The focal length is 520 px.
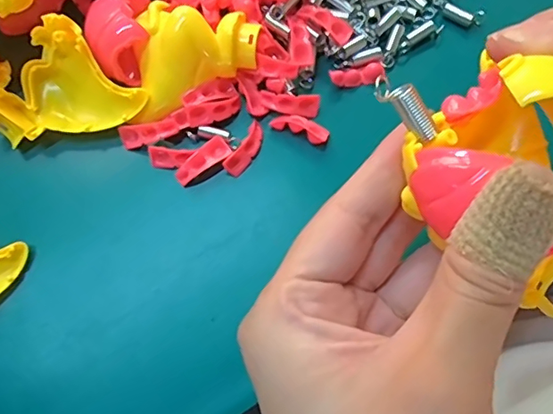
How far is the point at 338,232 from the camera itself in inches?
6.06

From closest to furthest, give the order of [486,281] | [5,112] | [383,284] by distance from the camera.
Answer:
[486,281] < [383,284] < [5,112]

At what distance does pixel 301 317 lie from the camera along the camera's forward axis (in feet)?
0.465

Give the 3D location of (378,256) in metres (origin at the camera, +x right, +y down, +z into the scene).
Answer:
(0.033, 0.016, 0.169)

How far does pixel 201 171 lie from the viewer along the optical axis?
9.99 inches

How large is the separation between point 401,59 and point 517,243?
17.7 centimetres

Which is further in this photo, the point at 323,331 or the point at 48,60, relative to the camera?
the point at 48,60

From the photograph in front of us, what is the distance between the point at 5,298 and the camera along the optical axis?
0.244 meters

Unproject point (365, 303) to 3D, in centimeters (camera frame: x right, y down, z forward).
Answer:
(2.8, 3.0, 16.3)

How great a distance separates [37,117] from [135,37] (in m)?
0.066

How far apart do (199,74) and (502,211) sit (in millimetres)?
174

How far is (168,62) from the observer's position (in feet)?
0.813

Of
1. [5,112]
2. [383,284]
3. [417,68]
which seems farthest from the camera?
[417,68]

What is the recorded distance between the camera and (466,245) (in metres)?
0.126

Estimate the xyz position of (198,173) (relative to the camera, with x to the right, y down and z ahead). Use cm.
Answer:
(-3.8, -1.6, 25.5)

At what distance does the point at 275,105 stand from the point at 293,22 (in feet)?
0.142

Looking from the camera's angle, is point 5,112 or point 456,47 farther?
point 456,47

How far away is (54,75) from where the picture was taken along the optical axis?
265 millimetres

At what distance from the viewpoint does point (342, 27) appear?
262mm

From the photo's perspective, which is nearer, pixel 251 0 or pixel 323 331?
pixel 323 331

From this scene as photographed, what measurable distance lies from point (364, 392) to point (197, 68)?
179mm

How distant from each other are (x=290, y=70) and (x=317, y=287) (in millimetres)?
145

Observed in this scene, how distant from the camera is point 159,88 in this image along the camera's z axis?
25.3 cm
